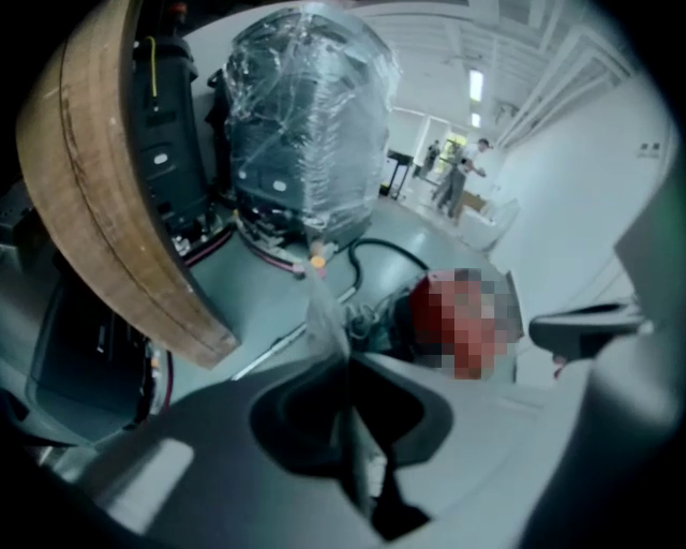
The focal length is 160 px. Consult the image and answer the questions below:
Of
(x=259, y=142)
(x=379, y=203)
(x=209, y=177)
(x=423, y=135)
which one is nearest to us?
(x=259, y=142)

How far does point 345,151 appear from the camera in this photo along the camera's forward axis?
0.496 m

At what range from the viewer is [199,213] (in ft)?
2.024

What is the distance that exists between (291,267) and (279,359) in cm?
39.9

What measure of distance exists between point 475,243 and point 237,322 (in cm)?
302.3

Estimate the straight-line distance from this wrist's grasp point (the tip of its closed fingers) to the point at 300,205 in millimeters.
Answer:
591

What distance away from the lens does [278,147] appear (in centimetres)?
44.4

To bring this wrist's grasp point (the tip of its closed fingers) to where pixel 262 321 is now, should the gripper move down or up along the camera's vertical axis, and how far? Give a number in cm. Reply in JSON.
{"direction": "down", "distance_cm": 13.0}

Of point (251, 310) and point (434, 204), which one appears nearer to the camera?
point (251, 310)

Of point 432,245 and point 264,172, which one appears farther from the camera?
point 432,245

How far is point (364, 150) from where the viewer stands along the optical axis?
22.44 inches

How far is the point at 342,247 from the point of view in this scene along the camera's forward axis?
925 millimetres

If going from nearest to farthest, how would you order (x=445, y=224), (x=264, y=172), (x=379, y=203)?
(x=264, y=172), (x=379, y=203), (x=445, y=224)

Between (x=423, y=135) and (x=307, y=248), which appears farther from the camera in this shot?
(x=423, y=135)

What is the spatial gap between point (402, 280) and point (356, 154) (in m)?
0.674

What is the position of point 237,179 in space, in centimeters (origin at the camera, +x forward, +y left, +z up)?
(59.9, 48.7, 43.6)

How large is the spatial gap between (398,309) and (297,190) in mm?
521

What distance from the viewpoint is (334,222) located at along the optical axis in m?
0.709

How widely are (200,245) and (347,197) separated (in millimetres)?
766

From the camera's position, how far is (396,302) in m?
0.335

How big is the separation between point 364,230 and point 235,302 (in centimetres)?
88.0

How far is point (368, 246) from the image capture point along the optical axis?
3.451 ft

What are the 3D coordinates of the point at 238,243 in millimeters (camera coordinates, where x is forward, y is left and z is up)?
(836, 613, 179)

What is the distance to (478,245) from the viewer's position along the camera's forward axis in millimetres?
2091

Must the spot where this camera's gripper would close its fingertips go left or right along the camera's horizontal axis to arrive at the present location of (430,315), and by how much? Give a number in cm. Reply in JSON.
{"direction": "right", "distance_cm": 13.5}

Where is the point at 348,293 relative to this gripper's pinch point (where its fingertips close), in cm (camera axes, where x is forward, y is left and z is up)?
(61.6, -1.5, -3.2)

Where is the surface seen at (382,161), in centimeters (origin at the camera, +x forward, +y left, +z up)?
(75.6, -20.7, 61.2)
